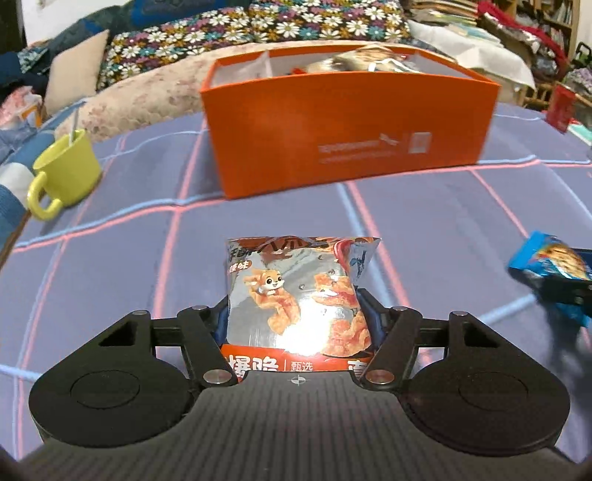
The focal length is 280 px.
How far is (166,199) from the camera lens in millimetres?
249

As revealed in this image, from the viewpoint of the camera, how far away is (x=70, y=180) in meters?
0.246

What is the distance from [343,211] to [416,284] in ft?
0.280

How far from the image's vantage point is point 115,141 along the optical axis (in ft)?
1.249

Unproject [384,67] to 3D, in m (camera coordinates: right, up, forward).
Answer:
(0.084, 0.168, 0.237)

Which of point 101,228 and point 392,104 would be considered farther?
point 101,228

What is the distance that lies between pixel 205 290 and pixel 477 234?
217 millimetres

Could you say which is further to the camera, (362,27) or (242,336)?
(362,27)

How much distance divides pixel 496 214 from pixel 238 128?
24.0cm

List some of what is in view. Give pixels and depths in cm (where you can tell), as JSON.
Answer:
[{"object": "orange box", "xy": [352, 122], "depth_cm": 20.9}, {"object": "yellow-green mug", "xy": [66, 174]}]

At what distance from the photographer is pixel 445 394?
5.0cm

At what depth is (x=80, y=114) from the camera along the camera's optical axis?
0.619m

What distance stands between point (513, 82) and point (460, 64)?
0.316m

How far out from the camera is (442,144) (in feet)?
0.790

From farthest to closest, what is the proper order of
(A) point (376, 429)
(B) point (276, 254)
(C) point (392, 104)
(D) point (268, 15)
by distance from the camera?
(D) point (268, 15)
(C) point (392, 104)
(B) point (276, 254)
(A) point (376, 429)

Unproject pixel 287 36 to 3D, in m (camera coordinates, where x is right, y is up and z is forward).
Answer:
(-0.063, 0.830, 0.955)

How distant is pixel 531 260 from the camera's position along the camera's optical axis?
15.8cm

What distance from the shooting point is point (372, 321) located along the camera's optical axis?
0.109 meters
